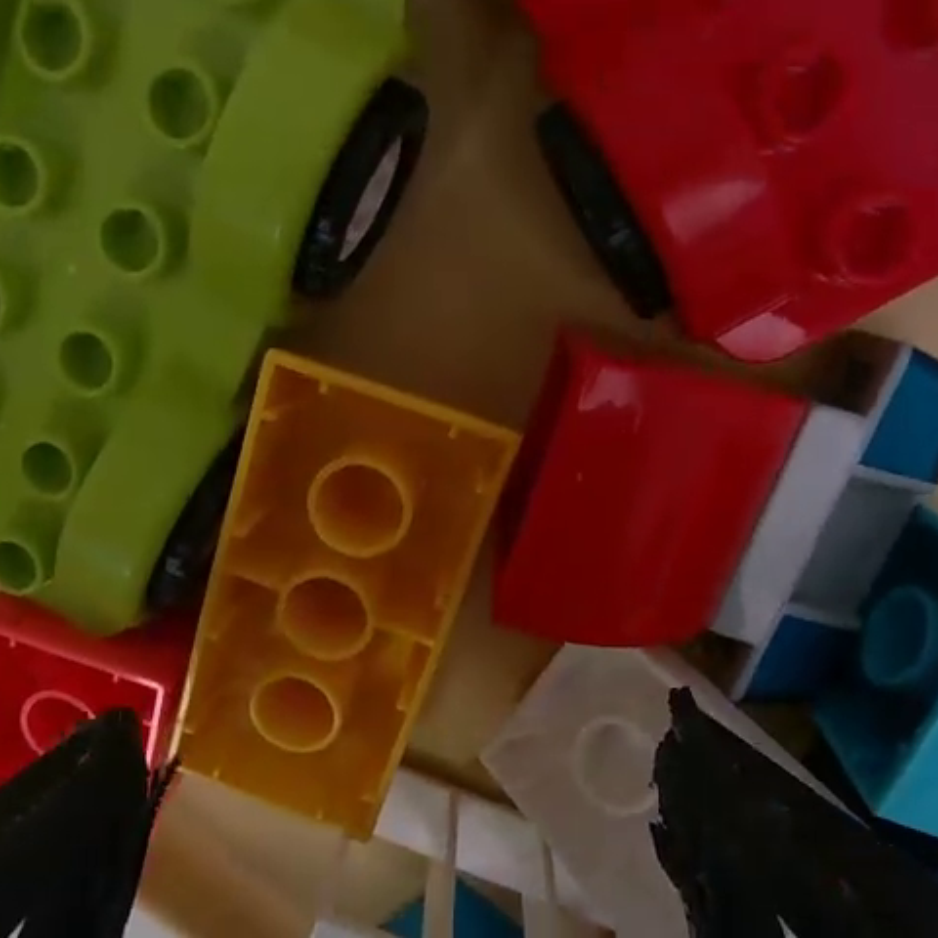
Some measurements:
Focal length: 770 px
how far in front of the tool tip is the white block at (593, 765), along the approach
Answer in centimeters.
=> 0.8 cm.
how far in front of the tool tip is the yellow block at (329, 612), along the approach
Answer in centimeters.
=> 1.4 cm.
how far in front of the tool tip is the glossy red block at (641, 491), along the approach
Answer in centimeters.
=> 0.8 cm.
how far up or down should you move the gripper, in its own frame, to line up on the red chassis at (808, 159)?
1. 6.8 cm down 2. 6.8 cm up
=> 2
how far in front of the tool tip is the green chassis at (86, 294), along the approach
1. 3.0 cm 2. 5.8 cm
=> 1
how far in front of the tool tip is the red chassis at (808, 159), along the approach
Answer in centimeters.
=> 1.1 cm.
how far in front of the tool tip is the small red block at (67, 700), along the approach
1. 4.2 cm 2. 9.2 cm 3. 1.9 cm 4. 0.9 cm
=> 3
